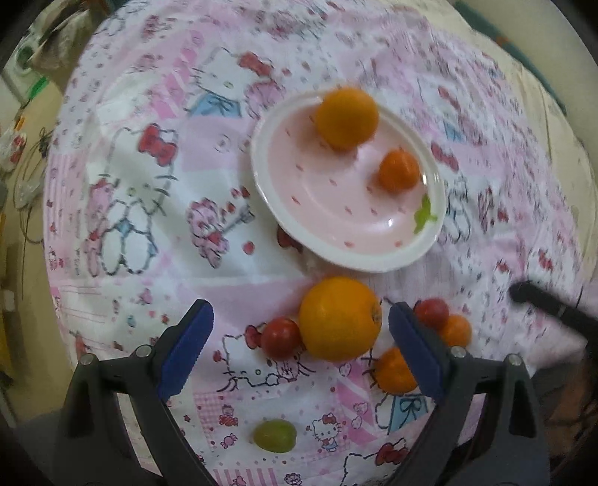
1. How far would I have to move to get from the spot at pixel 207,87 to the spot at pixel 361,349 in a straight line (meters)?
~0.279 meters
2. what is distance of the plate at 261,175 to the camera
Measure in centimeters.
~17.3 centimeters
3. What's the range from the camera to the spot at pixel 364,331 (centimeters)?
~13.7 centimeters
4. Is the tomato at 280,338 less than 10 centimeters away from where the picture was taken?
no
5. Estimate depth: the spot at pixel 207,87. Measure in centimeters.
~19.1 centimeters
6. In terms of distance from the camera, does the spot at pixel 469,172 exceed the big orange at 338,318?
yes
